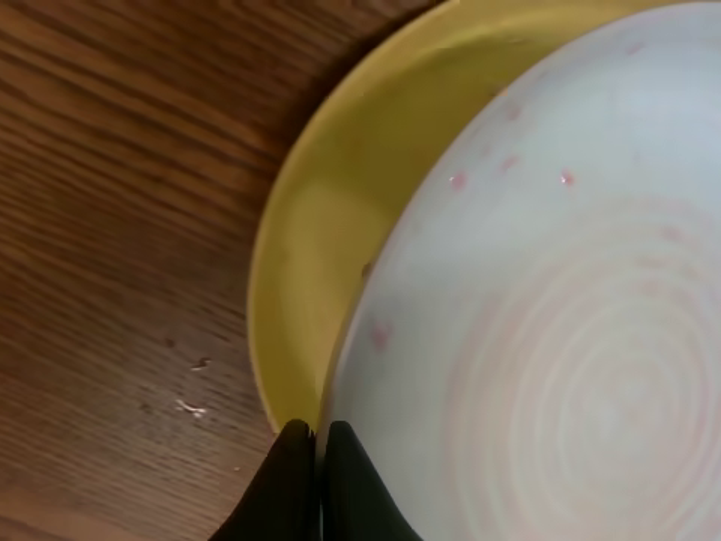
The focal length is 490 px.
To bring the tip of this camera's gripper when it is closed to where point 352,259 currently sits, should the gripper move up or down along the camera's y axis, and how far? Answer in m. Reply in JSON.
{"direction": "up", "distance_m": 0.038}

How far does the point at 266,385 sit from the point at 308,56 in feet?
0.35

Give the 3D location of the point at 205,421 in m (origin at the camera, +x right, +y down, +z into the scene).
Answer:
(-0.057, 0.055, 0.174)

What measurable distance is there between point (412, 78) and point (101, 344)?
0.14 metres

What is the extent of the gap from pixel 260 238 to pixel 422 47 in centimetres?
7.6

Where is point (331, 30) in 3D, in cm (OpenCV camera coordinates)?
(-0.9, -7.1, 14.5)

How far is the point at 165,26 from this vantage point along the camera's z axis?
0.14m

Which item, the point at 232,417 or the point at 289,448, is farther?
the point at 232,417

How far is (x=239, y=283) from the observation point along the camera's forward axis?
0.531ft

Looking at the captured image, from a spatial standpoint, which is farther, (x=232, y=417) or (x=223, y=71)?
(x=232, y=417)

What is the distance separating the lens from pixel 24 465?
0.17m

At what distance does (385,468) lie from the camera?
108 mm

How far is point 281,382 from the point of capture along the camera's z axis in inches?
6.54

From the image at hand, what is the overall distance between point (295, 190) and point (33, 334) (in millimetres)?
104

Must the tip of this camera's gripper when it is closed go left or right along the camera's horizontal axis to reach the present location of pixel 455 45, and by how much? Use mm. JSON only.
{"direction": "right", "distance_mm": 37}

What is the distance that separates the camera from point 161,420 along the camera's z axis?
0.17 m

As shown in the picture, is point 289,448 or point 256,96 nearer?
point 289,448

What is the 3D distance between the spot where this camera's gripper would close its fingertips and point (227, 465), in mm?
102

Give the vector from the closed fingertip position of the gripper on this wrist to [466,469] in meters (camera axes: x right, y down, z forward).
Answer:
(0.034, 0.013, 0.023)

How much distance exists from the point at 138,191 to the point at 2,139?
4.4cm

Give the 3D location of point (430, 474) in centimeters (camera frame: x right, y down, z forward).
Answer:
(1.6, 4.7, 11.3)

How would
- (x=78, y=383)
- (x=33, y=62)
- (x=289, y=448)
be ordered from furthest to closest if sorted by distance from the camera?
(x=78, y=383)
(x=33, y=62)
(x=289, y=448)

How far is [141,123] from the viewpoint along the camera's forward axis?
0.15m

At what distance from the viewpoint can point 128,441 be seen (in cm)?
17.4

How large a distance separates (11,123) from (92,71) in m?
0.03

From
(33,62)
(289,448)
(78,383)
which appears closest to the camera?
(289,448)

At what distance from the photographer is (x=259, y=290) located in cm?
15.9
